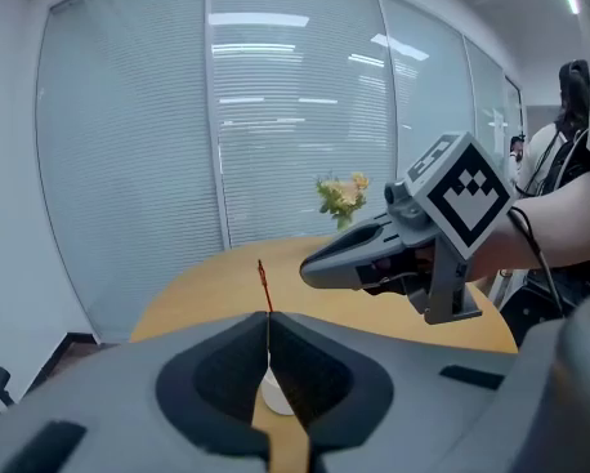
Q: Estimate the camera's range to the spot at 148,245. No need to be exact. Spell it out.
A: ninety centimetres
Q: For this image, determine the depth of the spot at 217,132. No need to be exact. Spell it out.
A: eighty-one centimetres
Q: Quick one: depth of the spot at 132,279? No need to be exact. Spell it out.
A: ninety-two centimetres
